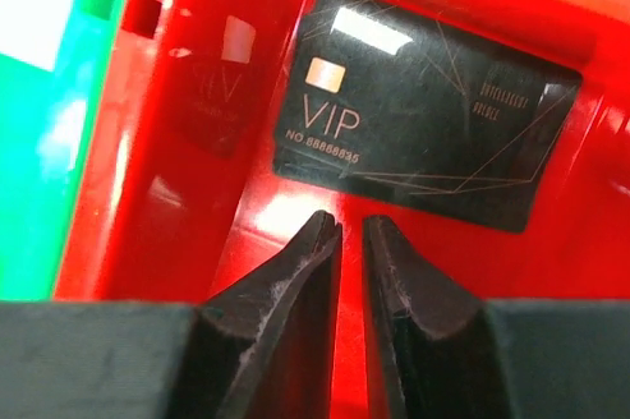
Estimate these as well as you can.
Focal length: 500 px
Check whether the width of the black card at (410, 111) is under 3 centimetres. nope
